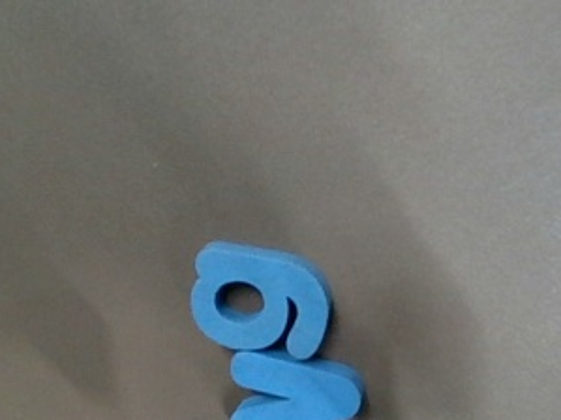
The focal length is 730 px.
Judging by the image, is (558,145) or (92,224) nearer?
(558,145)

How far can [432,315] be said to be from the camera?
0.172 metres

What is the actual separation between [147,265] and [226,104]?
0.045 m

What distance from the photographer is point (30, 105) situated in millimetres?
182

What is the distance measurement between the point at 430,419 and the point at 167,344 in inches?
2.67

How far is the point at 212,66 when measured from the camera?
173mm

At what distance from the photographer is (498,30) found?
160mm

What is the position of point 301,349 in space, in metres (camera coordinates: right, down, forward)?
(0.005, 0.033, 0.172)

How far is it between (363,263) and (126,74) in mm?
73

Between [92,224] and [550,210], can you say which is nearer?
[550,210]

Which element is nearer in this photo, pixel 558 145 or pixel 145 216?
pixel 558 145

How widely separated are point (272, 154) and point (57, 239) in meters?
0.059

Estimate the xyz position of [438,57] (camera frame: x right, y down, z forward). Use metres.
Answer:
(0.036, -0.035, 0.163)

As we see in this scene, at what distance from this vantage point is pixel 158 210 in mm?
180

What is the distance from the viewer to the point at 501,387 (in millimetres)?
171

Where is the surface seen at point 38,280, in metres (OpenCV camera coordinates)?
(-0.061, 0.018, 0.189)

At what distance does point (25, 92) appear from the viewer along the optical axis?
0.182 meters

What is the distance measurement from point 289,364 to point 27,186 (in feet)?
0.259

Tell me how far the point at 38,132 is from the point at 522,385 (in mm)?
133

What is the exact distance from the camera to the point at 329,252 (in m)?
0.174

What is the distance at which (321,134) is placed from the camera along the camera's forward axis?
0.559ft
